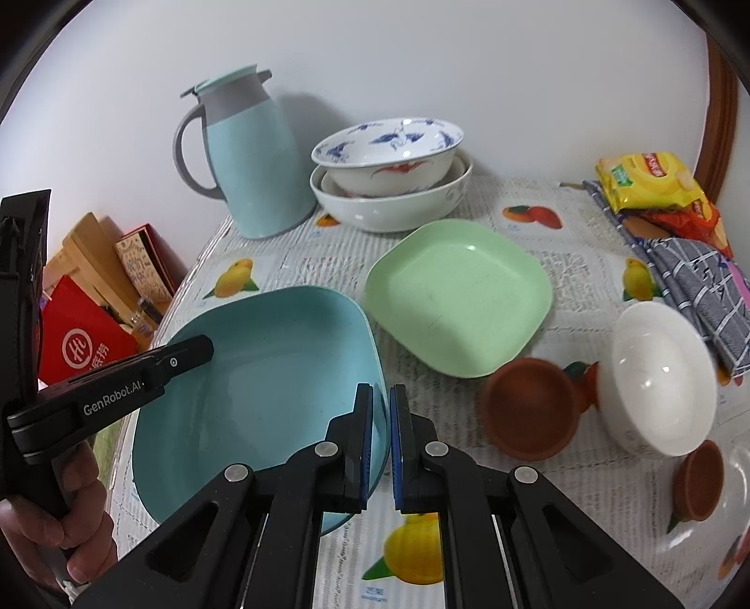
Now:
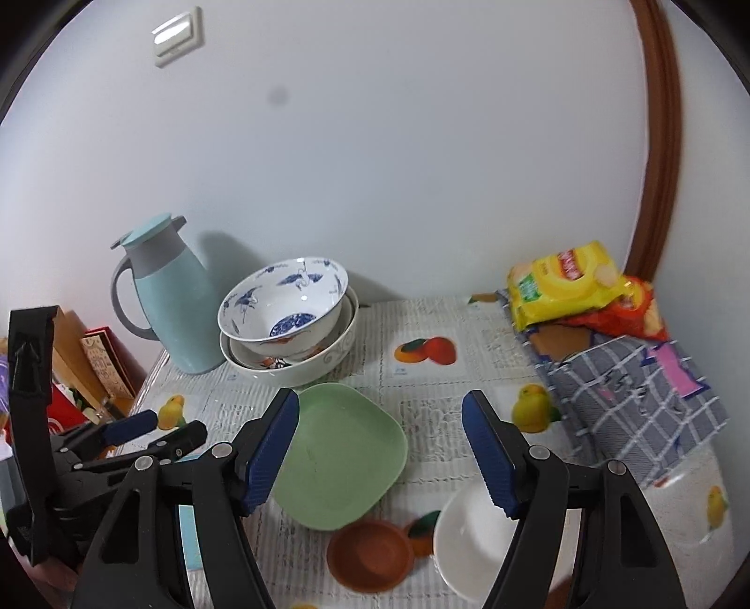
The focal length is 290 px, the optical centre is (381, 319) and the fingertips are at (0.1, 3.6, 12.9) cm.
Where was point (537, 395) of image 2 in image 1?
[640, 268]
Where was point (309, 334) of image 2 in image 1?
[431, 167]
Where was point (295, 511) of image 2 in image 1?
[426, 358]
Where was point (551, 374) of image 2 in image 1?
[650, 250]
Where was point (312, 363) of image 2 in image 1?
[433, 197]
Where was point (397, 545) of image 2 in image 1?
[556, 393]
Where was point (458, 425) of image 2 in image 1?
[579, 280]
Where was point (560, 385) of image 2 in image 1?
[661, 260]
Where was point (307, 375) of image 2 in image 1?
[420, 217]
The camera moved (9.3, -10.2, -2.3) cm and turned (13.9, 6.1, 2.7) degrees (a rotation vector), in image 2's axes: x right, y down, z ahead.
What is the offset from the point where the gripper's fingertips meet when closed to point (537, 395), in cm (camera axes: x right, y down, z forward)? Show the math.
Match in image 1: (640, 268)
Lens distortion: too large to triangulate
Depth ≈ 29.7 cm
Right of the camera ≈ 18.4 cm
Down from the camera ≈ 9.0 cm
Offset = (right, down, depth) − fingertips = (18.4, 9.0, 29.7) − (0.1, 3.6, 12.9) = (18.3, 5.4, 16.8) cm
Would closing now pinch that exact spot? no
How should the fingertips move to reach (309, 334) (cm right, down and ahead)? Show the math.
Match in image 1: (431, 167)
Lens distortion: too large to triangulate
Depth ≈ 31.1 cm
Right of the camera = (x − centre x) × depth / focal length = (309 − 381) × 31.1 / 290 = -7.7 cm
Down from the camera = (y − centre y) × depth / focal length = (334 − 319) × 31.1 / 290 = 1.6 cm
Offset = (right, down, depth) − fingertips = (-7.7, 1.6, 31.1) − (0.1, 3.6, 12.9) = (-7.8, -2.0, 18.2) cm
Would closing now pinch that exact spot? no
